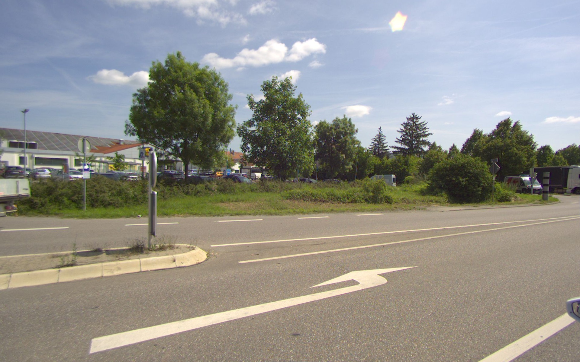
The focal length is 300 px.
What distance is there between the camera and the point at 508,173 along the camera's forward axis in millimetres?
45288

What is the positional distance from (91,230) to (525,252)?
1050cm

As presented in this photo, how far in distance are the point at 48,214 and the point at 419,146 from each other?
76.1m

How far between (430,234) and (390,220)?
268cm

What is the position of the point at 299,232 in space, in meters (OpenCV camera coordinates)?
(0.19, 1.31, 8.17)

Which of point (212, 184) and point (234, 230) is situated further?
point (212, 184)

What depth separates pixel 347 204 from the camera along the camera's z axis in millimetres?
18488

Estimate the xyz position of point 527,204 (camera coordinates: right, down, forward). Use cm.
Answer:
(1534, 137, 1939)

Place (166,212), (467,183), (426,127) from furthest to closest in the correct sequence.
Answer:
(426,127)
(467,183)
(166,212)

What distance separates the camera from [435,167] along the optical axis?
30074mm

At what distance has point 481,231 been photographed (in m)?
9.04

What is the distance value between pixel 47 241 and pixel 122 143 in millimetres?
69508

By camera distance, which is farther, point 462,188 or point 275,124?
point 462,188

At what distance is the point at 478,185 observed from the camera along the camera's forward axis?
87.0ft

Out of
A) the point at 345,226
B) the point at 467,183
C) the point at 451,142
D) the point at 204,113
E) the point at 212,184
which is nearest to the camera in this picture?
the point at 345,226

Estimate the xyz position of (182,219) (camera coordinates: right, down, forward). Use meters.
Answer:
(-3.91, 1.24, 10.55)

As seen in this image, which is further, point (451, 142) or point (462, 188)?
point (451, 142)

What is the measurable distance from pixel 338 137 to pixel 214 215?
23.6m

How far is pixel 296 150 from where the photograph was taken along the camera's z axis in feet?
80.7

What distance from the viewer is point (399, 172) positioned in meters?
54.0

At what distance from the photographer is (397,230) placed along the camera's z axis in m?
8.97

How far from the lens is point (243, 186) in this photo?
20.0 meters

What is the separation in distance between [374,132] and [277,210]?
7118cm
